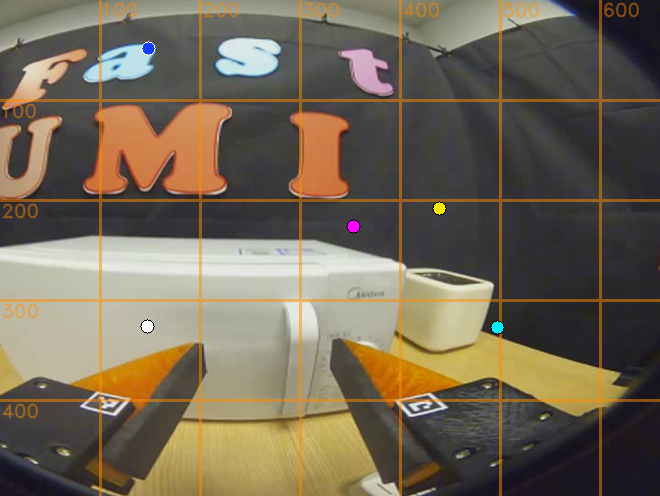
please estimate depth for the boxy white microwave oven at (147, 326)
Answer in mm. Roughly 198 millimeters
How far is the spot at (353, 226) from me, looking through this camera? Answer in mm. Roughly 846 millimeters
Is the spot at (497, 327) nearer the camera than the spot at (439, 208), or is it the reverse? The spot at (497, 327)
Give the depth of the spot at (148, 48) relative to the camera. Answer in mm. Roughly 597 millimeters
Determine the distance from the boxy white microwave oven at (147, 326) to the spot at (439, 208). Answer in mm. Roughly 959 millimeters
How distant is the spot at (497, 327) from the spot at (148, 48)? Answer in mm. Roughly 1505 millimeters
